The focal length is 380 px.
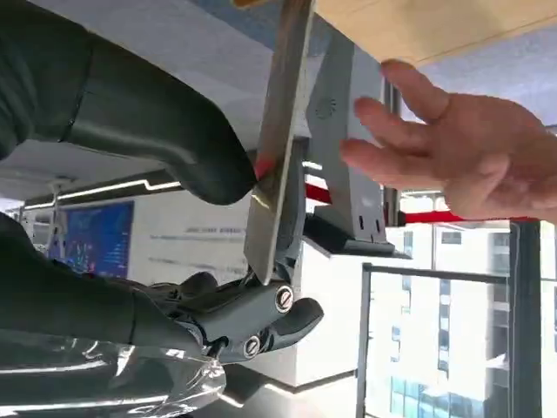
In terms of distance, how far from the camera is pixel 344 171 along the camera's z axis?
1291mm

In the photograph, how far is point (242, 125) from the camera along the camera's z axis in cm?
330.5

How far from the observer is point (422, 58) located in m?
0.572

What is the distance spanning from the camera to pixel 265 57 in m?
2.029

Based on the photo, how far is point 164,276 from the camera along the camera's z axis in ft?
14.971
